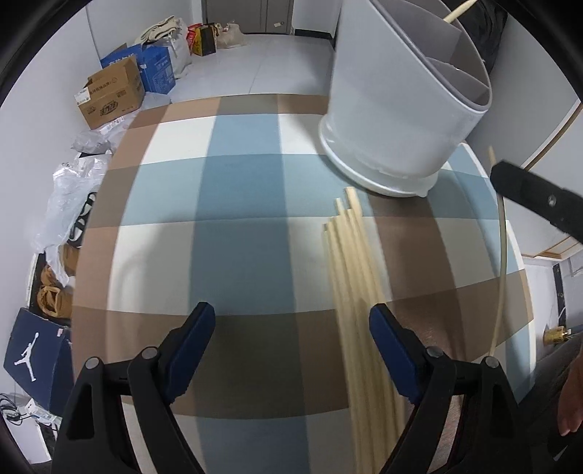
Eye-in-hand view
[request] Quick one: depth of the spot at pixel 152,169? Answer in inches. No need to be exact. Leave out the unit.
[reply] 6
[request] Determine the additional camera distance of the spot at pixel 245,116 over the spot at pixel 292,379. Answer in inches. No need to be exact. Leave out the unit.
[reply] 3
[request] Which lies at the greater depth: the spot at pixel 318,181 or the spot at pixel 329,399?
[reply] spot at pixel 318,181
